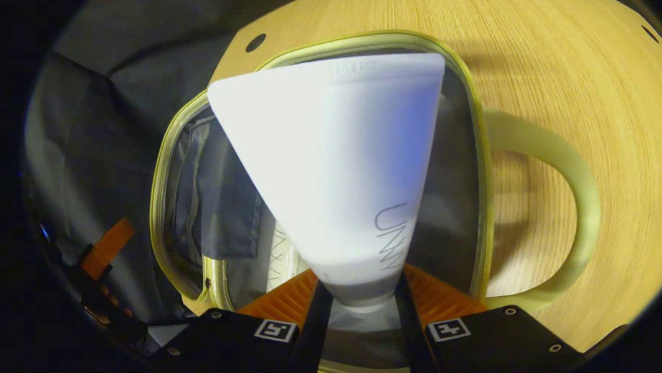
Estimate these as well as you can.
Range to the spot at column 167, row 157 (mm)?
The camera is separated from the spot at column 167, row 157 by 301 mm.
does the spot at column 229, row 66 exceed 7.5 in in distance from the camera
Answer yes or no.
yes
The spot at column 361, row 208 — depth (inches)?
From the lens, the spot at column 361, row 208 is about 2.6 in away.
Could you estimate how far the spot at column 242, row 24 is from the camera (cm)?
In this image, the depth of the spot at column 242, row 24 is roughly 34.9 cm.
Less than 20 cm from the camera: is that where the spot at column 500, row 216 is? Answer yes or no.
yes
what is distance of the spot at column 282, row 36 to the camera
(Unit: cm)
The spot at column 282, row 36 has a depth from the camera of 30.3 cm.
